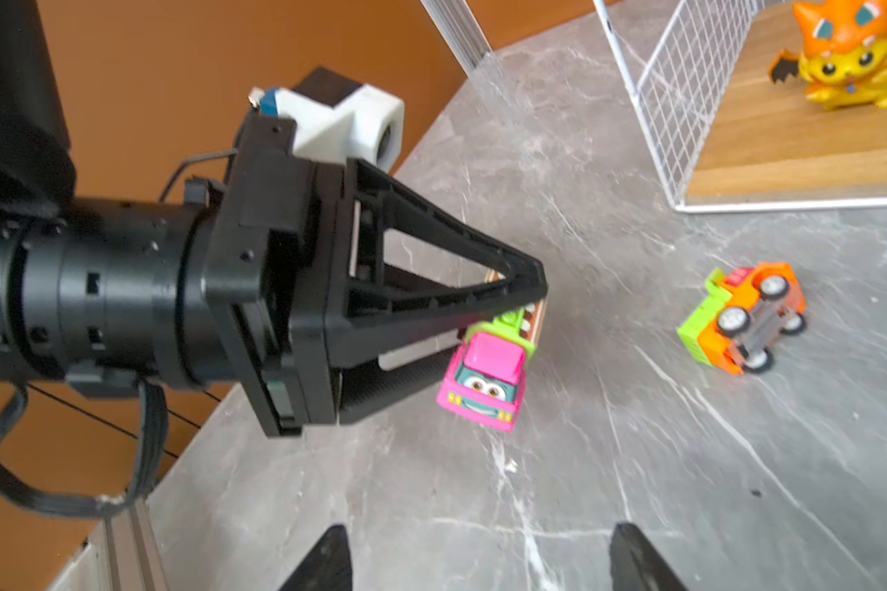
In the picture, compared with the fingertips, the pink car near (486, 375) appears higher.
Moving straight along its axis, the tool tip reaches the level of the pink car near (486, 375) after 6.7 centimeters.
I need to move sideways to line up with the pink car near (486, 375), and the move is 0.4 centimeters right.
